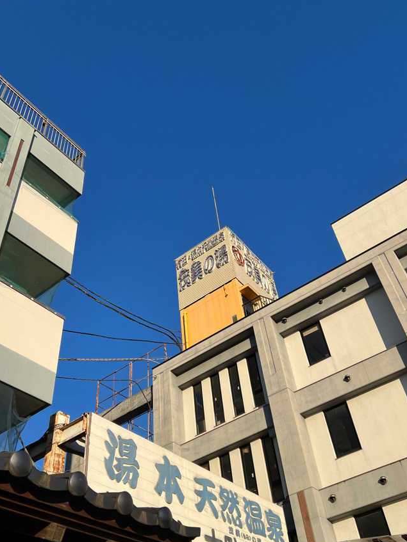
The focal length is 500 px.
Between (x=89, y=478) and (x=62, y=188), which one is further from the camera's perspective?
(x=62, y=188)

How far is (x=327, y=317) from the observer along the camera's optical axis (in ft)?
76.6

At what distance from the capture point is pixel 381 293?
22.2 m

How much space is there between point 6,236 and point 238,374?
1356 centimetres

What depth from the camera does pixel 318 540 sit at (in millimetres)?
17683

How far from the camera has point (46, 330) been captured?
602 inches

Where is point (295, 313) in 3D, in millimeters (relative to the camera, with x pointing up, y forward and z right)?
(-2056, 24245, 4465)

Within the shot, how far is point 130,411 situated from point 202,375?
537 cm

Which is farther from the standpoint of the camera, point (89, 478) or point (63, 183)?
point (63, 183)

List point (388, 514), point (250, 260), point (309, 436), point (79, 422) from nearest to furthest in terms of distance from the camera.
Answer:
point (79, 422), point (388, 514), point (309, 436), point (250, 260)

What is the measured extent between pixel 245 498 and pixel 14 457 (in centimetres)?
1353

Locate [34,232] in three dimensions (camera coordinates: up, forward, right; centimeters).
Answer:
(126, 1658, -557)

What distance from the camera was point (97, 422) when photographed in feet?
43.7

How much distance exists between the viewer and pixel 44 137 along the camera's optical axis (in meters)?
19.4

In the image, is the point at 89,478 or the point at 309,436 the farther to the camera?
the point at 309,436

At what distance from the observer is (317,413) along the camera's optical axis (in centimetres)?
2121

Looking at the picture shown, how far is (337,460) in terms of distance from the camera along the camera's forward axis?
1950 cm

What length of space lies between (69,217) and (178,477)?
9983 mm

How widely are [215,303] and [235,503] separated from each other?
15.2 metres

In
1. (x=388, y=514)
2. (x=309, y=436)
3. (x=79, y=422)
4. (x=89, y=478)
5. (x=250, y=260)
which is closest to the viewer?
(x=89, y=478)

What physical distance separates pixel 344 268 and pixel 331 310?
2021 millimetres

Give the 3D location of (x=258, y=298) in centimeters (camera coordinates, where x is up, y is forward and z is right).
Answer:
(-172, 3099, 341)

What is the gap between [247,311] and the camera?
99.8 ft
